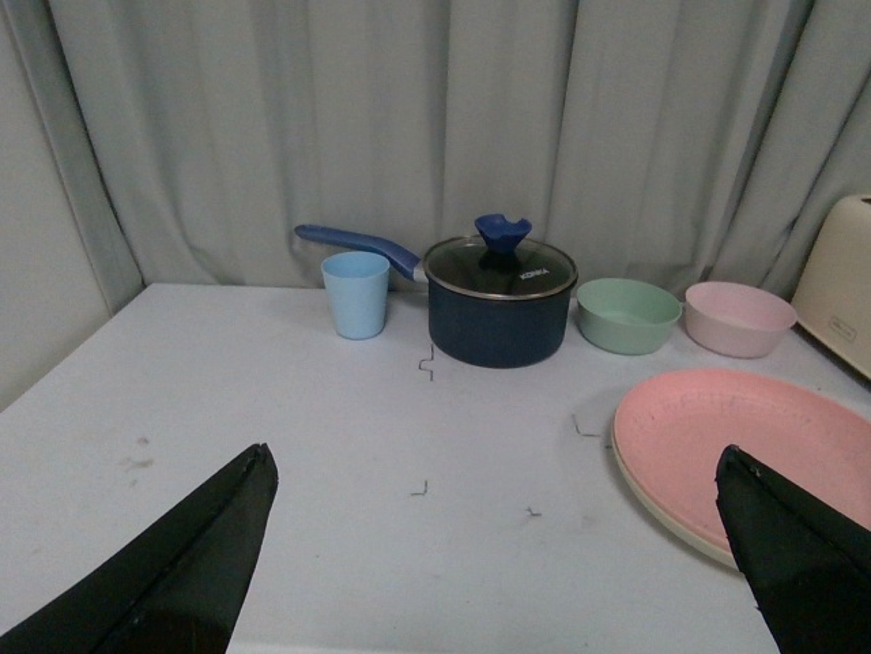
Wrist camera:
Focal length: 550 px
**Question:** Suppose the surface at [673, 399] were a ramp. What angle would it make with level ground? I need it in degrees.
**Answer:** 36

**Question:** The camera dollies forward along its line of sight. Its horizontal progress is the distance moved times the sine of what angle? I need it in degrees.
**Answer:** 60

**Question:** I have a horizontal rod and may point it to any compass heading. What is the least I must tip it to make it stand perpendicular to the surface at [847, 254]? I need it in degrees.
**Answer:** 2

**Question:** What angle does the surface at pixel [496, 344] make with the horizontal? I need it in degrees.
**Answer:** 84

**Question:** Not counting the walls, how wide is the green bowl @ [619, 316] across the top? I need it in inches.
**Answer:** 4

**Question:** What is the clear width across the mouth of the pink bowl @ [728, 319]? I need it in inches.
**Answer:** 4

